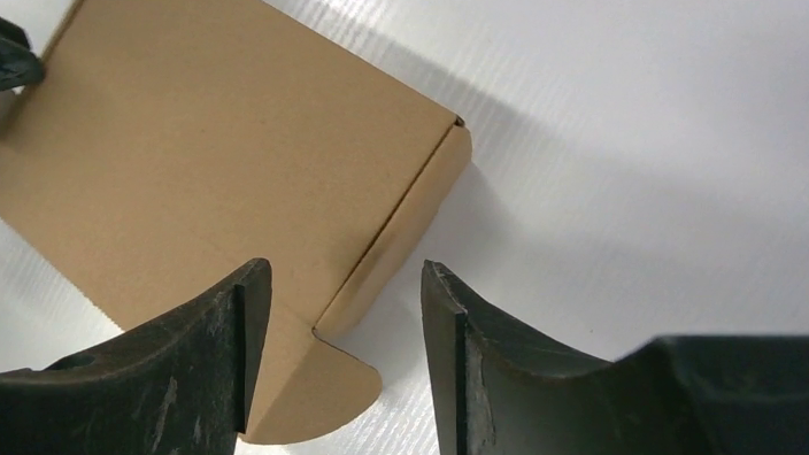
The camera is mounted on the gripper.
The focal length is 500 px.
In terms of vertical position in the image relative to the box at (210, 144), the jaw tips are further down.
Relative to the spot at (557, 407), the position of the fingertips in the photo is higher.
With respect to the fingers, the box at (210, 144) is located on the left.
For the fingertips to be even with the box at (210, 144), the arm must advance 6 centimeters.
